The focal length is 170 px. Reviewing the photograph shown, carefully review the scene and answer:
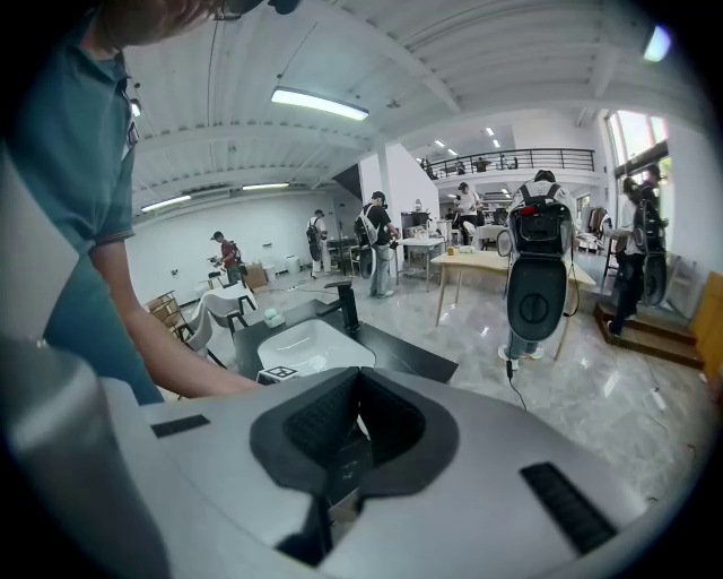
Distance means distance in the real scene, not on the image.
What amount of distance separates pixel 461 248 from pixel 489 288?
3.853ft

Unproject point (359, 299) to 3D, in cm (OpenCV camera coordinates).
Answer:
(-3.8, 19.6, 268.1)

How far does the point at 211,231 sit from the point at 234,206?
2.979 ft

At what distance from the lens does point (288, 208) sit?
4698mm

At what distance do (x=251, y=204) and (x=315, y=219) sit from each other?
6.735ft

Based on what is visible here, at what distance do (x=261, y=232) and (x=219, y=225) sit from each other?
46.70 inches

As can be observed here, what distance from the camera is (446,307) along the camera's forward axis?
206.9 centimetres

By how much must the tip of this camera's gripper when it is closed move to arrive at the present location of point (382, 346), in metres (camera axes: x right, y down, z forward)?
(0.073, 0.142, 0.429)

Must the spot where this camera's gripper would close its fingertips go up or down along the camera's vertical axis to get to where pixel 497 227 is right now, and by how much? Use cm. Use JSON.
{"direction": "up", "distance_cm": 103.6}

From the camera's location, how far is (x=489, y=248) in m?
2.613

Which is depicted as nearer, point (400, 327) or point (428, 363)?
point (428, 363)

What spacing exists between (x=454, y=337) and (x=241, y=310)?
2.172m

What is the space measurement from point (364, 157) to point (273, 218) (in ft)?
10.171

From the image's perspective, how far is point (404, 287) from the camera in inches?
111.73

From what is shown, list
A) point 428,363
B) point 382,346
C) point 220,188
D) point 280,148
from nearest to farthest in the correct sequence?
point 428,363, point 382,346, point 280,148, point 220,188

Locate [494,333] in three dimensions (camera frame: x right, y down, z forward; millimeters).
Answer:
(1337, 470, 1444)

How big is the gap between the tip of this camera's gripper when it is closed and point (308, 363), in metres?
0.584

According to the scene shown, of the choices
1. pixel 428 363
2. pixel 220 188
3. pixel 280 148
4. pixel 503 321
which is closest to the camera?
pixel 428 363

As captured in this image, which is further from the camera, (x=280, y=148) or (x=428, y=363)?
(x=280, y=148)

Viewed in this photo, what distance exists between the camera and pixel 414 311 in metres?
2.094

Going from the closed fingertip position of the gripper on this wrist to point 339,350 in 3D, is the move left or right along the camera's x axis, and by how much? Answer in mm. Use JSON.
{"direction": "left", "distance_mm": 78}

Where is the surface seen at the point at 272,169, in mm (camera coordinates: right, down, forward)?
(-2060, -2713, 3207)

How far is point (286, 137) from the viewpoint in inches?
85.05

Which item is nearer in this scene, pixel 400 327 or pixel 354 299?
pixel 354 299

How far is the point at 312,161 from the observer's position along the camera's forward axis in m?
3.362

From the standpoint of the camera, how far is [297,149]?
2.707 metres

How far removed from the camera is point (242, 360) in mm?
530
